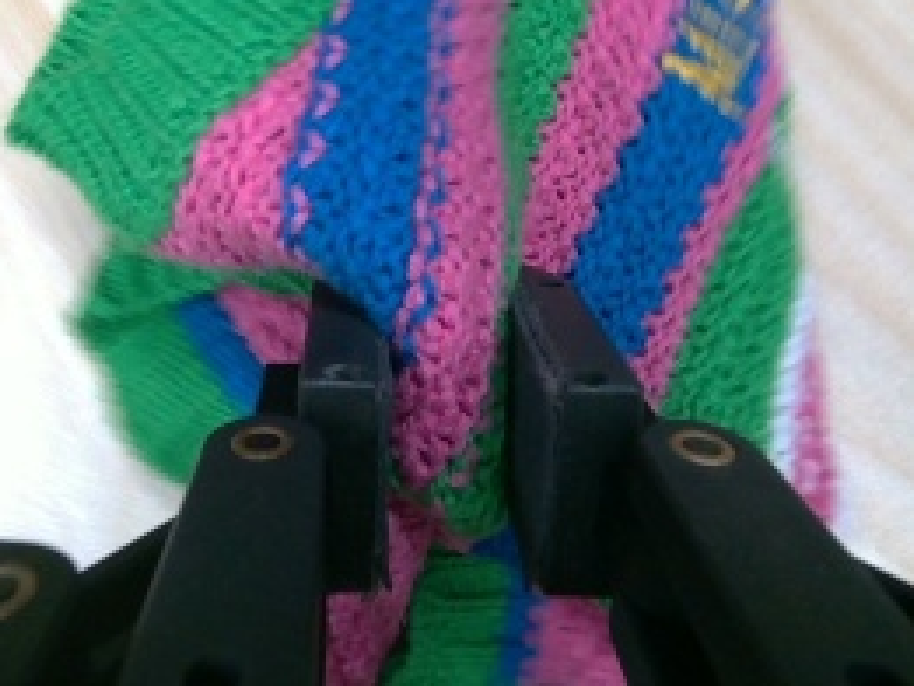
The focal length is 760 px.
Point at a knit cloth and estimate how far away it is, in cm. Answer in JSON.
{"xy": [407, 78], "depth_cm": 8.8}
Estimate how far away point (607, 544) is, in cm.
7.3
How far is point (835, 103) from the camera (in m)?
0.147
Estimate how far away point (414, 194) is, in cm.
8.5
